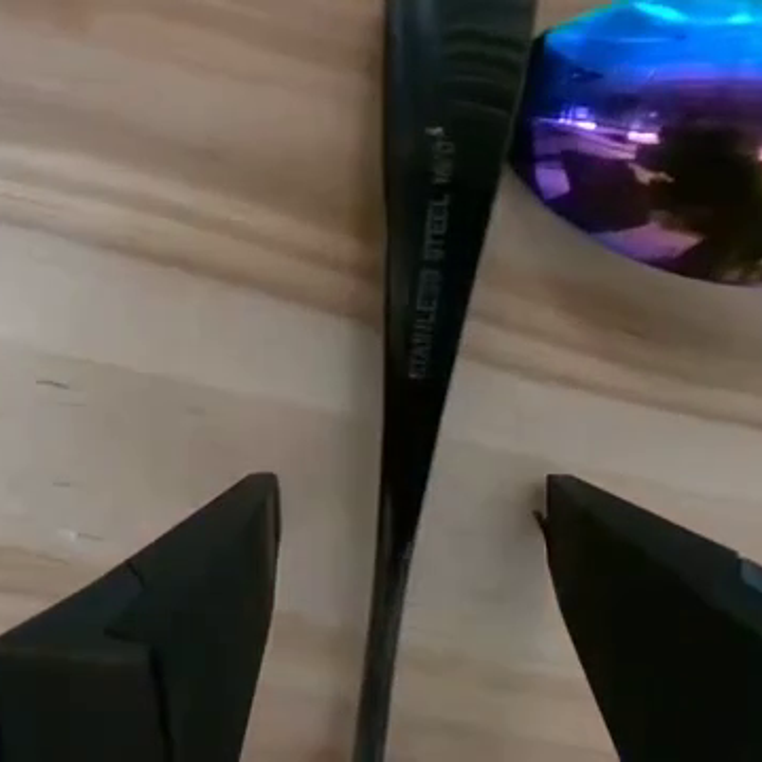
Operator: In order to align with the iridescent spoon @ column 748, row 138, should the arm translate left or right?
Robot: right
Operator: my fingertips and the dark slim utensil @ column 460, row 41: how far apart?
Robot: around 6.5 cm
